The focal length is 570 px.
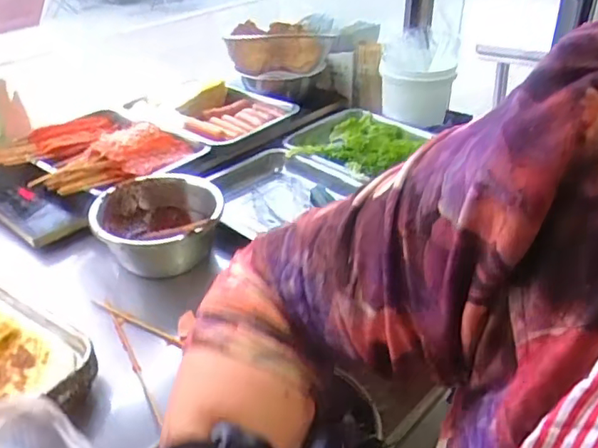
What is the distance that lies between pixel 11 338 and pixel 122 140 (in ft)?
1.500

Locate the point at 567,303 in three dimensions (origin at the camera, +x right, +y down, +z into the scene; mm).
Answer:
(100, 30, 211)

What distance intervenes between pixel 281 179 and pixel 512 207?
90.9 cm

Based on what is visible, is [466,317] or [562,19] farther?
[562,19]

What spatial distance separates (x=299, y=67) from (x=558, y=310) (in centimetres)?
131.0

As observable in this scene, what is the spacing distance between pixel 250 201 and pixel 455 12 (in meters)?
0.776

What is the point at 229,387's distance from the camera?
12.65 inches

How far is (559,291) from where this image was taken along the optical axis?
213 millimetres

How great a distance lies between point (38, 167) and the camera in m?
1.008

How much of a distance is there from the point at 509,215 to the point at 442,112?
1.151 m

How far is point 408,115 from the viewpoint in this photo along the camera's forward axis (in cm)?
128.0

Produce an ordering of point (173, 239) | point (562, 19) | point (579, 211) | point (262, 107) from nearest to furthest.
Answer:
point (579, 211), point (173, 239), point (262, 107), point (562, 19)

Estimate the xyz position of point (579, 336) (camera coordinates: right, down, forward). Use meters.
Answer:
(0.100, 0.040, 0.202)

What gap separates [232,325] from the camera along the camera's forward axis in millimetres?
335

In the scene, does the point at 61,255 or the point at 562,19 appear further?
the point at 562,19

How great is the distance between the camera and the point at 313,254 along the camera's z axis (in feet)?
1.064

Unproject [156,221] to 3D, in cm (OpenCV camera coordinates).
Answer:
(-24.0, -0.5, 94.8)

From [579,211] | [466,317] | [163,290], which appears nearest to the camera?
[579,211]

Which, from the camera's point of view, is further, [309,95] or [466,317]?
[309,95]

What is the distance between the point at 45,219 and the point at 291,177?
44.9cm

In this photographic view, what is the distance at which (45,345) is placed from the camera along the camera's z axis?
2.250 feet

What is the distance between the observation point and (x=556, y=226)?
0.210 metres

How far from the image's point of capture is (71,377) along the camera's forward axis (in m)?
0.624
